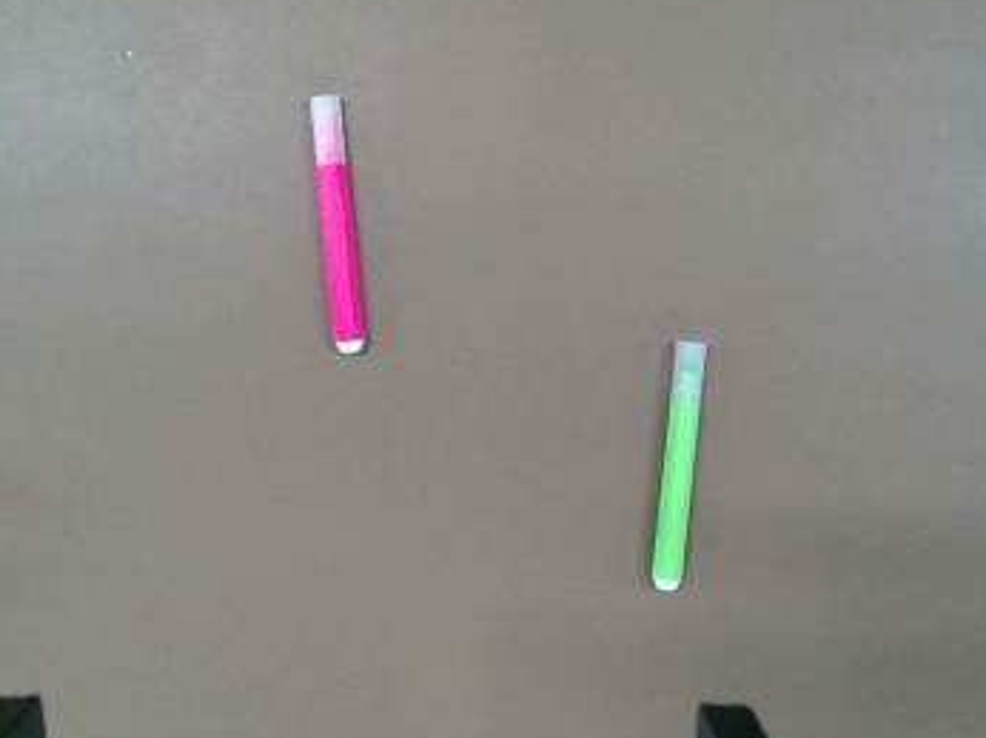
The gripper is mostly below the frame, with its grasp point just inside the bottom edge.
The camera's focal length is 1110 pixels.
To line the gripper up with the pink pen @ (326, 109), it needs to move 5.2 centimetres left.
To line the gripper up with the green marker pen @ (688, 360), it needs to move 13.5 centimetres right.
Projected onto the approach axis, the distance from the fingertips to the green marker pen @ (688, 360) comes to 41.2 centimetres.
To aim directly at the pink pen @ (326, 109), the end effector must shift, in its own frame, up.
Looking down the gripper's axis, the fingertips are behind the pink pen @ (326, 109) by 41.9 centimetres.
